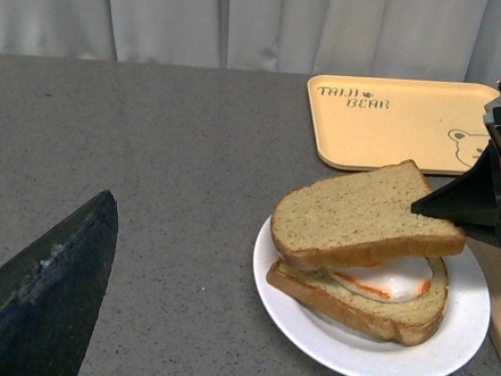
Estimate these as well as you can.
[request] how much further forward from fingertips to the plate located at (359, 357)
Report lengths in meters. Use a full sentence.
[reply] The forward distance from the fingertips along the tool axis to the plate located at (359, 357) is 0.119 meters.
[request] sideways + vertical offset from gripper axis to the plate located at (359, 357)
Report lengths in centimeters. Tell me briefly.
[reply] Move 6.1 centimeters to the right and 24.2 centimeters down.
